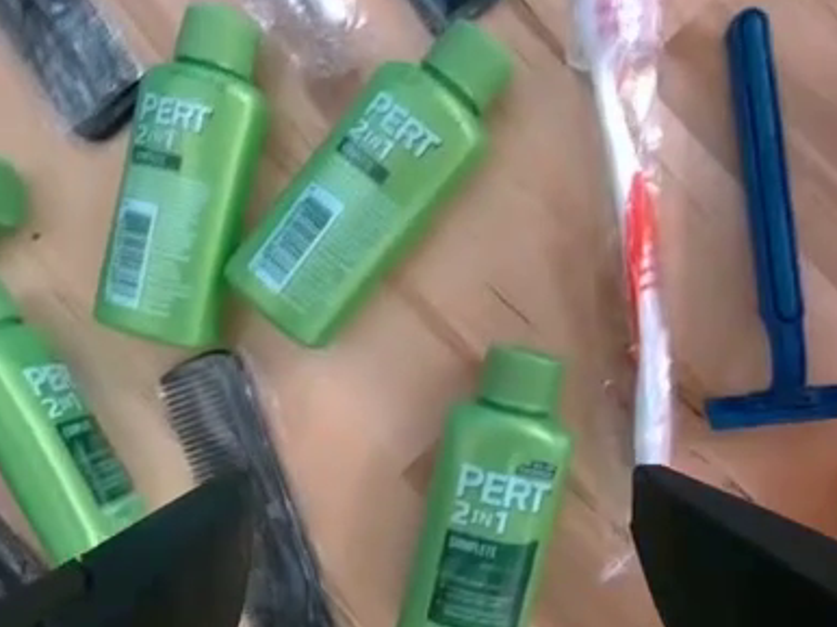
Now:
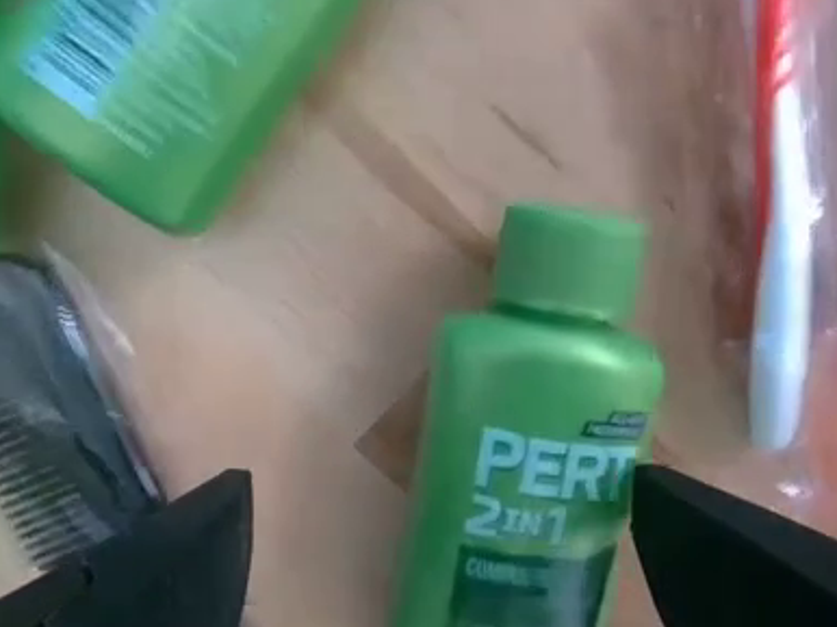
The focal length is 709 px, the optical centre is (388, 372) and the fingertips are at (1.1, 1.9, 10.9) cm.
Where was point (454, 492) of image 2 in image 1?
[446, 499]
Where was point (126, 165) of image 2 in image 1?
[291, 316]
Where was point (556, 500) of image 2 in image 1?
[500, 507]
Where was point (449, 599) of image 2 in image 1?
[439, 559]
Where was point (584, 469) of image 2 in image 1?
[517, 492]
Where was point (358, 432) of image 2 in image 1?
[405, 465]
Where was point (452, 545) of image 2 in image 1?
[443, 528]
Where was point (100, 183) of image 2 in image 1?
[277, 323]
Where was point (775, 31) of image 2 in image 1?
[640, 260]
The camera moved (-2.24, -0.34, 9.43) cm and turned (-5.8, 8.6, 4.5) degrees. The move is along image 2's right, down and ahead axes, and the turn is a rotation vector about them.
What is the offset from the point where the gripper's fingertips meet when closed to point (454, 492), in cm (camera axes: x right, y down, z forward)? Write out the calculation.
Match in image 1: (446, 499)
Lens distortion: small
With the camera's turn undone = (446, 499) rotated by (5.8, -8.6, -4.5) degrees = (346, 425)
Disparity in x = 346 - 454 = -108 px
Pixels from centre = 346 - 388 = -42 px
Depth = (focal length * move right - pixels from centre * move ahead) / disparity = (709 * (-2.24) - (-42) * 9.43) / (-108) = (-1588.16 - (-396.06)) / (-108) = -1192.1 / (-108) = 11.0 cm
Right of the camera = (x - centre x) * depth / focal length = (454 - 388) * 11.0 / 709 = 1.0 cm
Down from the camera = (y - centre y) * depth / focal length = (492 - 372) * 11.0 / 709 = 1.9 cm
From the fingertips = (right, down, depth) - fingertips = (1.0, 1.9, 11.0) - (1.1, 1.9, 10.9) = (-0.1, 0.0, 0.1) cm
If I closed now, would that point be between the fingertips? yes
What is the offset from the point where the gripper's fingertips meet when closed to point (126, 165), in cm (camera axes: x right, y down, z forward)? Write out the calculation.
Match in image 1: (291, 316)
Lens distortion: small
With the camera's turn undone = (291, 316) rotated by (5.8, -8.6, -4.5) degrees = (170, 252)
Disparity in y = 252 - 165 = 87 px
Pixels from centre = 252 - 372 = -120 px
Depth = (focal length * move down - pixels from centre * move ahead) / disparity = (709 * (-0.34) - (-120) * 9.43) / 87 = (-241.06 - (-1131.6)) / 87 = 890.54 / 87 = 10.2 cm
Right of the camera = (x - centre x) * depth / focal length = (126 - 388) * 10.2 / 709 = -3.8 cm
Down from the camera = (y - centre y) * depth / focal length = (165 - 372) * 10.2 / 709 = -3.0 cm
From the fingertips = (right, down, depth) - fingertips = (-3.8, -3.0, 10.2) - (1.1, 1.9, 10.9) = (-4.9, -4.9, -0.7) cm
If I closed now, would that point be between the fingertips? no
